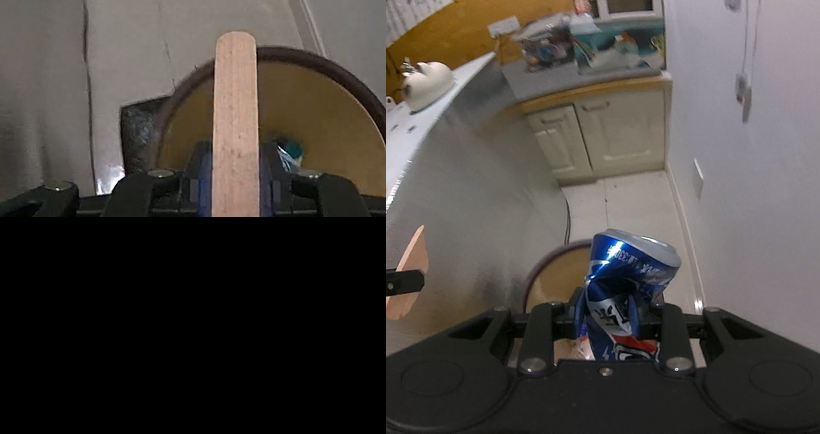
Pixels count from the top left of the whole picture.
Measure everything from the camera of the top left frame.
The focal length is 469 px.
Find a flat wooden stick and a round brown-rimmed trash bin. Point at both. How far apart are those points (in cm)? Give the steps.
Flat wooden stick: at (236, 139), depth ~ 13.5 cm
Round brown-rimmed trash bin: at (338, 133), depth ~ 50.4 cm
Offset in the image plane ~ 13.2 cm
Depth offset = 50.4 - 13.5 = 36.9 cm
Straight-line distance = sqrt(offset in the image plane**2 + depth offset**2) = sqrt(13.2**2 + 36.9**2) = 39.2 cm
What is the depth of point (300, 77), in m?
0.474
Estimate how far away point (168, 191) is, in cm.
10.4
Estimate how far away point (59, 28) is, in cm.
66.4
